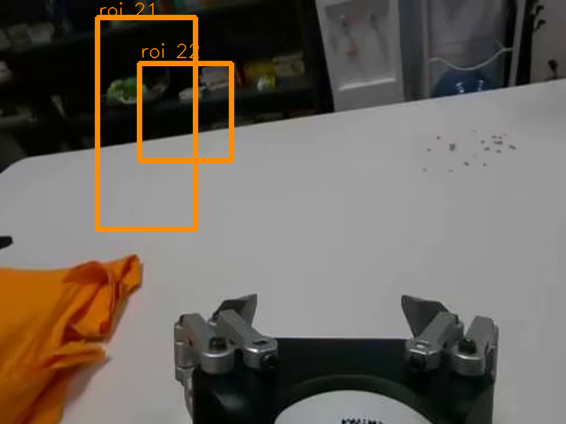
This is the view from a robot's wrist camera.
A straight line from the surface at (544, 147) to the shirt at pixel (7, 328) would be 62.2 centimeters long.
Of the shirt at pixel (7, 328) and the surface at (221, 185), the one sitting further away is the surface at (221, 185).
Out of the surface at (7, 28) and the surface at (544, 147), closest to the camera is the surface at (544, 147).
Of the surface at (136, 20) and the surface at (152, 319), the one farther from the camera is the surface at (136, 20).
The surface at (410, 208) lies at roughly 41.3 centimeters from the camera.
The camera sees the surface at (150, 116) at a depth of 222.3 centimeters.
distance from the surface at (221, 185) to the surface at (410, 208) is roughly 27.2 centimeters
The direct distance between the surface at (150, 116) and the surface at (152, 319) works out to 204.0 centimeters.
